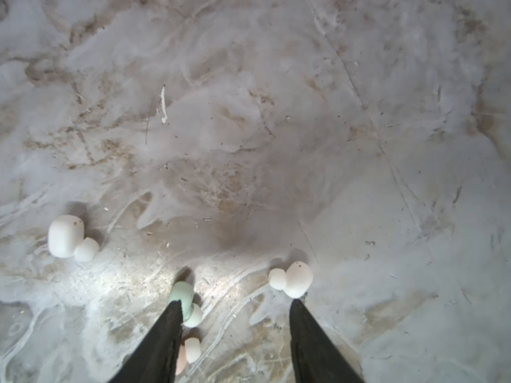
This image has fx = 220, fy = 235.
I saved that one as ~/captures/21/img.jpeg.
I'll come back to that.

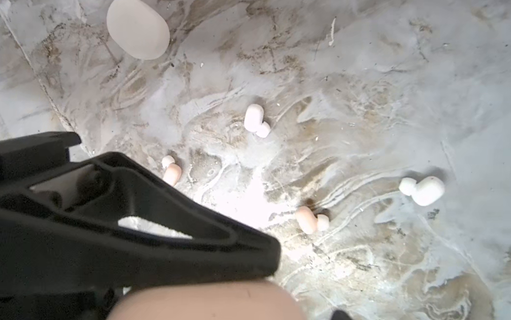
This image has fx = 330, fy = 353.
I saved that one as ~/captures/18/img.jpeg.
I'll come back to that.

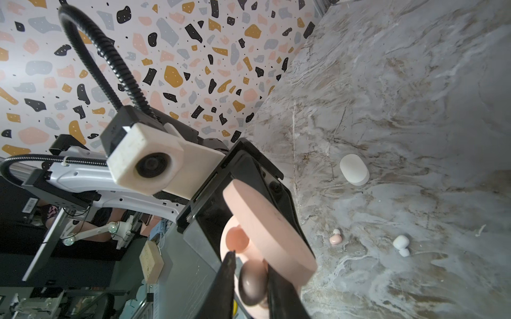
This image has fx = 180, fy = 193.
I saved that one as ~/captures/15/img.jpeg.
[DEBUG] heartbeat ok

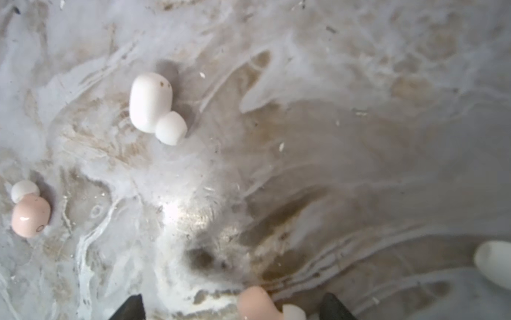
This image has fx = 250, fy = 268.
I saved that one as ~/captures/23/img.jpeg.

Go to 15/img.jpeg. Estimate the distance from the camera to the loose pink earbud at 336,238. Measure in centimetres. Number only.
32.5

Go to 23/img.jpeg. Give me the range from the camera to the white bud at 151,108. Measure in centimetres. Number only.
9.0

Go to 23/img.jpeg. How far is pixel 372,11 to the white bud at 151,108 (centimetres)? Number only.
7.9

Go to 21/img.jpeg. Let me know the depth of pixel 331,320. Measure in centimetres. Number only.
15.7

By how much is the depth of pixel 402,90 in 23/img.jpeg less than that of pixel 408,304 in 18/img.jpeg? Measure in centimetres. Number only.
19.8

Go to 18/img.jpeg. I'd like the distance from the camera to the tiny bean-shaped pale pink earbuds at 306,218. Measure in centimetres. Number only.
27.6

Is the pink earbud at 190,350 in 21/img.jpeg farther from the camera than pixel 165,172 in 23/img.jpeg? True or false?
true

